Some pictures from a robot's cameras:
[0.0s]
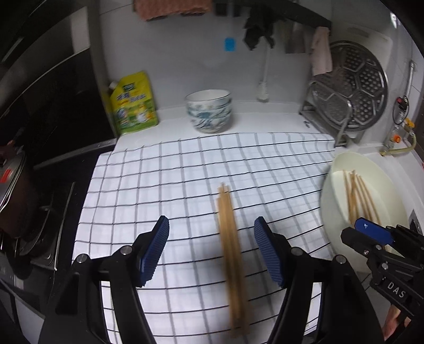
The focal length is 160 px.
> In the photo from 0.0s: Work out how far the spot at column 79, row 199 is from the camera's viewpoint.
~28.6 cm
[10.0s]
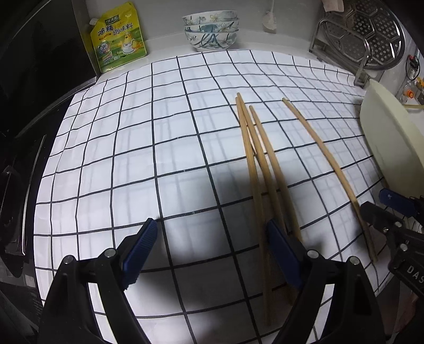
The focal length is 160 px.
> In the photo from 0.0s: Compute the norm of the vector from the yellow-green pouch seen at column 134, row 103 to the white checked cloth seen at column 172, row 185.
~29.3 cm
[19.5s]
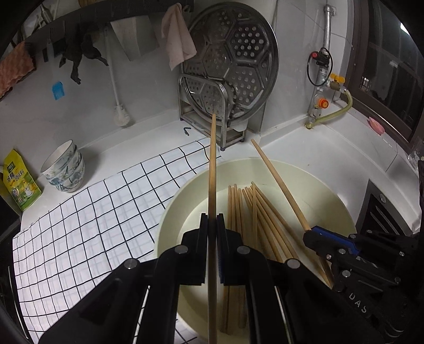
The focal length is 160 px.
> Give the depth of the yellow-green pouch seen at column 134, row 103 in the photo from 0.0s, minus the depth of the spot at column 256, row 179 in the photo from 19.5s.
11.0 cm
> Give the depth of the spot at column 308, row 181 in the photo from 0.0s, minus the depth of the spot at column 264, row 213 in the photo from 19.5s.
6.9 cm
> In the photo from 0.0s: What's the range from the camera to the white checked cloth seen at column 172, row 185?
~31.5 cm
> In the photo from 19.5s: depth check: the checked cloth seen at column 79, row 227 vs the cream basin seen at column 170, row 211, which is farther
the checked cloth
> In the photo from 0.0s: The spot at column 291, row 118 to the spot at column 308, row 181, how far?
~31.0 cm
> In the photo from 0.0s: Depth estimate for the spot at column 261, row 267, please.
~21.2 cm
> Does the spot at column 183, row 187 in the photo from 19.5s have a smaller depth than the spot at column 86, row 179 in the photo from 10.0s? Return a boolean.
false
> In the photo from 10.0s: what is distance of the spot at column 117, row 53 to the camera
~25.6 cm
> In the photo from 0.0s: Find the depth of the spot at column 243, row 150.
~38.1 cm
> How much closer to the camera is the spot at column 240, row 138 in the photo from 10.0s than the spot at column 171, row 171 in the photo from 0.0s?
17.8 cm
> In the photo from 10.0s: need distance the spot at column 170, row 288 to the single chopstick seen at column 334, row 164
~20.3 cm
